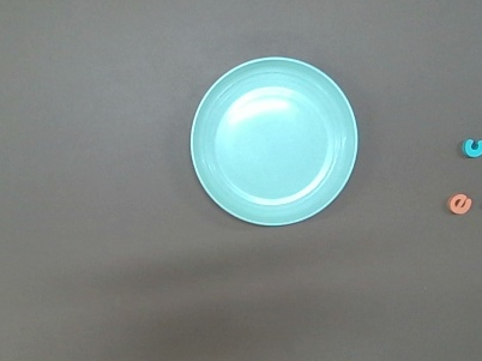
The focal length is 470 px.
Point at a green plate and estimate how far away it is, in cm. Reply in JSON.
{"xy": [272, 139], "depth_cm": 56.8}
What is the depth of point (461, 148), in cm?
57.6
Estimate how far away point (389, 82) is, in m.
0.565
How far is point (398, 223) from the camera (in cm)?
58.8
